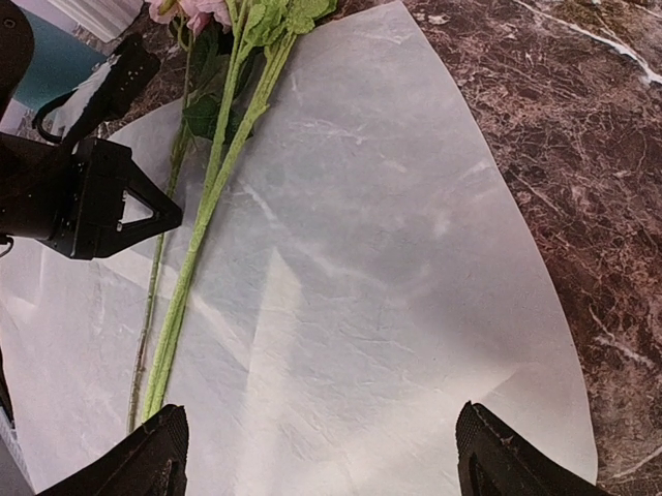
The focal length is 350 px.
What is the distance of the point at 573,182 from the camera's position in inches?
6.73

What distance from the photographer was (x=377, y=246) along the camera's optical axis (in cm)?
20.3

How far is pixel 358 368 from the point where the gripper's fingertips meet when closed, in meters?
0.100

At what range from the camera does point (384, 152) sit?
21.4cm

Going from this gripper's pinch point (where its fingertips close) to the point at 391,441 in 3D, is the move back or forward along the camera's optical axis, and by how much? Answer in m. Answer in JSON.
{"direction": "forward", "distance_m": 0.079}

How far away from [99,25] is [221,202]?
0.362m

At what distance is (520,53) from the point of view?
194mm

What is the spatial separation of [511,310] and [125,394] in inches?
11.50

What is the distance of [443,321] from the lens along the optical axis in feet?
0.589

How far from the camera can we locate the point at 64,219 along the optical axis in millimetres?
164

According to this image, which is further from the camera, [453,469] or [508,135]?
[508,135]

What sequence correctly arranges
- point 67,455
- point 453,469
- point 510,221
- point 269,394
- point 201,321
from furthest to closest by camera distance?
point 67,455
point 201,321
point 269,394
point 510,221
point 453,469

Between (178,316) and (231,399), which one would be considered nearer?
(231,399)

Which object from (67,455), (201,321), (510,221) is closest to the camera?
(510,221)

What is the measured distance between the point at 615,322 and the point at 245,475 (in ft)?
0.815

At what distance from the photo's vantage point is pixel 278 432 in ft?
0.649

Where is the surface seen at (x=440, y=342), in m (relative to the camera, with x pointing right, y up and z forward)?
(0.063, -0.050, 0.177)

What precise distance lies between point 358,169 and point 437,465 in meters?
0.180

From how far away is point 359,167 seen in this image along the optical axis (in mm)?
217

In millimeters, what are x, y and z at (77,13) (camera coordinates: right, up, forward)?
(-318, 305, 313)

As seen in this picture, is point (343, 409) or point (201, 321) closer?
point (343, 409)

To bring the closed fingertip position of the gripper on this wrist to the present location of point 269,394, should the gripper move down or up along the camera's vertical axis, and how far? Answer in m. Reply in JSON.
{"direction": "down", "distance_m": 0.038}

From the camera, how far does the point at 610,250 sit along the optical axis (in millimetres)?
157

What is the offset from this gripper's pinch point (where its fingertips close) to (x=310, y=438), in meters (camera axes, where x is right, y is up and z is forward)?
(-0.007, -0.061, 0.096)

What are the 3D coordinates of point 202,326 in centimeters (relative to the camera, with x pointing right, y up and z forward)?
(-8.3, -5.4, 23.3)

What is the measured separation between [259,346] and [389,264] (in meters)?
0.095

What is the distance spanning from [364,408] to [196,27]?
31.2cm
